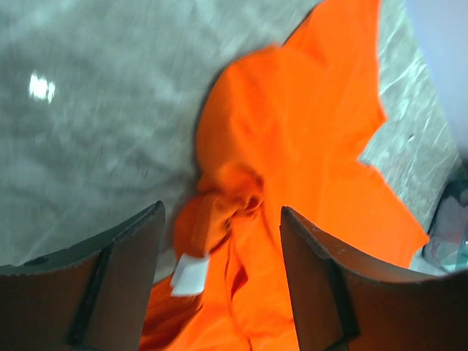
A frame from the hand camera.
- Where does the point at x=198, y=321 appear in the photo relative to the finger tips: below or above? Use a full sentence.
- In the photo, the point at x=198, y=321 is below the finger tips.
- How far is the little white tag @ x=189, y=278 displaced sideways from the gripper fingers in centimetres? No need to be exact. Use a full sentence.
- Laterally, the little white tag @ x=189, y=278 lies away from the gripper tips by 2 centimeters to the left.
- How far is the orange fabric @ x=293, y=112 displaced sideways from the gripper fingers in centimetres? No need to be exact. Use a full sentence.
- Laterally, the orange fabric @ x=293, y=112 lies away from the gripper tips by 6 centimeters to the right.
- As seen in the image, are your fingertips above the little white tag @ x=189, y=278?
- Yes.
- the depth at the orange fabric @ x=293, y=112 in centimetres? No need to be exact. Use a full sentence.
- From where the picture was taken, the orange fabric @ x=293, y=112 is about 24 centimeters away.
